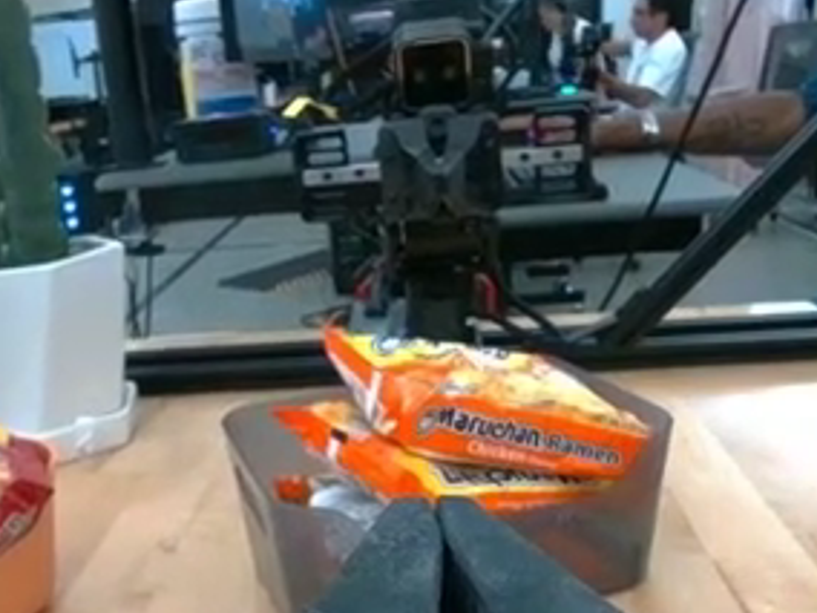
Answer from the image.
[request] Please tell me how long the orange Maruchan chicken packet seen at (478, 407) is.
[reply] ~135 millimeters
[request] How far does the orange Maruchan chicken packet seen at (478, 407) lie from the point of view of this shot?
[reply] ~406 millimeters
